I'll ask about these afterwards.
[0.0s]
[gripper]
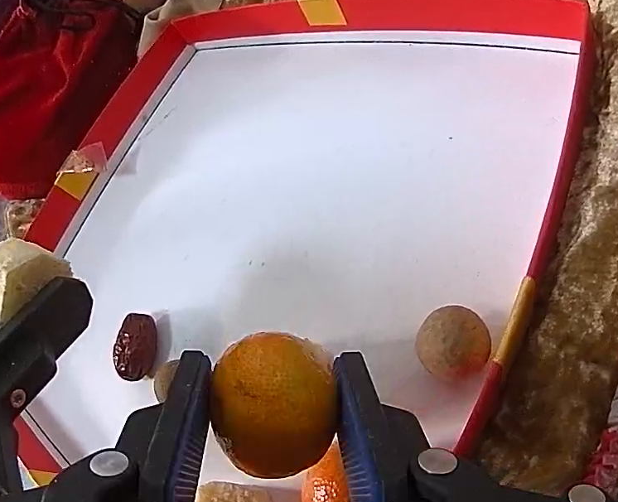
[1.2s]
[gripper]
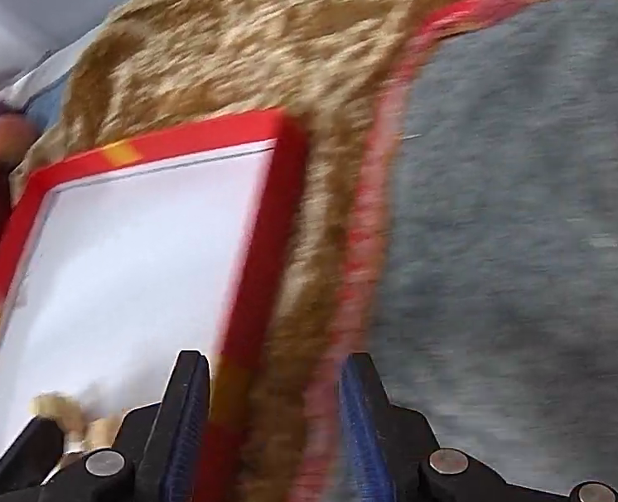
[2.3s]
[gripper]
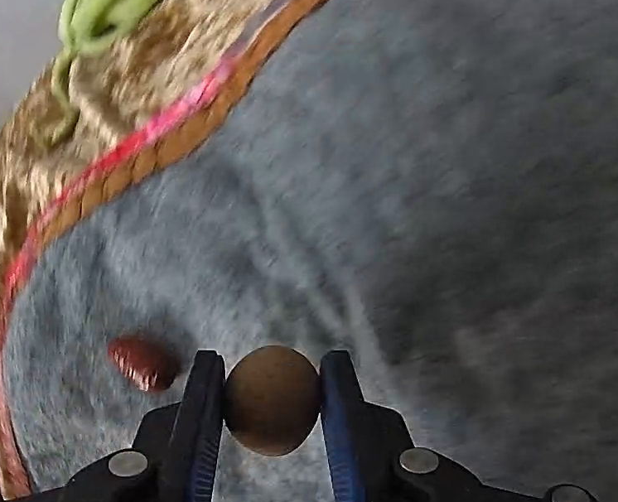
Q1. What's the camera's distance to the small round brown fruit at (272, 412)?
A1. 0.105 m

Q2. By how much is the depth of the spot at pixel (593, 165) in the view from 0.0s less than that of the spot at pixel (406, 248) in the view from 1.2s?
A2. 0.034 m

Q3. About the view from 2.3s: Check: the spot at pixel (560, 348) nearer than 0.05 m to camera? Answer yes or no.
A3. No

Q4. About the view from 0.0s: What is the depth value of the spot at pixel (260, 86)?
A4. 0.265 m

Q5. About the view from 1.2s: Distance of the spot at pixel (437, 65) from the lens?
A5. 0.198 m

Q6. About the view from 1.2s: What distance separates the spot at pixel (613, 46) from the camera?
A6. 0.155 m

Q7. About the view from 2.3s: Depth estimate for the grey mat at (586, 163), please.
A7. 0.110 m

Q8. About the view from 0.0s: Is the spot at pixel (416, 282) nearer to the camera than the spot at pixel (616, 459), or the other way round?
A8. The spot at pixel (616, 459)

